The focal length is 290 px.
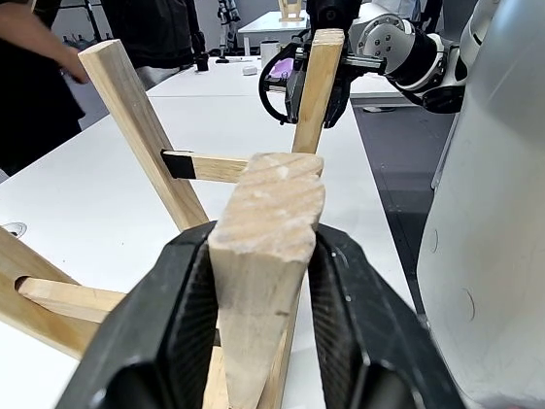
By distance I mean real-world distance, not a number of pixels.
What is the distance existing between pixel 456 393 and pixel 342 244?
0.038 m

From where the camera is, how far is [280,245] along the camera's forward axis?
0.231ft

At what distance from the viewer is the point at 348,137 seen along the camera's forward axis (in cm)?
62.9

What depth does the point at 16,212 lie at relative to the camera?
47.0 cm

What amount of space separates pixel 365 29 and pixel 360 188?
0.218m

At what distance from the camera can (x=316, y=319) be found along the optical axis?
0.252 feet

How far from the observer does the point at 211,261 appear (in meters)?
0.075

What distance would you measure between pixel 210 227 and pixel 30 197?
570 mm

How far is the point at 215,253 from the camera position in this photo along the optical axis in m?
0.073

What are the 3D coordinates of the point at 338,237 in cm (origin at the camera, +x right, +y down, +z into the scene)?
(1.8, 0.9, 7.9)

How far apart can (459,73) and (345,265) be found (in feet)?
1.384

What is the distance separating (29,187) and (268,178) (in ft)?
2.010

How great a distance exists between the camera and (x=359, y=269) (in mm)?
69

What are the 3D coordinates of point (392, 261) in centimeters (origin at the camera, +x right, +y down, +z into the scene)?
(14.3, 6.8, 34.8)

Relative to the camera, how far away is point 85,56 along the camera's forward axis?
0.156m

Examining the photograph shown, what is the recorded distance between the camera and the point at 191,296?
6.6 centimetres

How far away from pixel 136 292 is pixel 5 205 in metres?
0.589

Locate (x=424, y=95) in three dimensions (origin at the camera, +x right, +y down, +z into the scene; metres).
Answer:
(0.210, -0.151, 0.416)
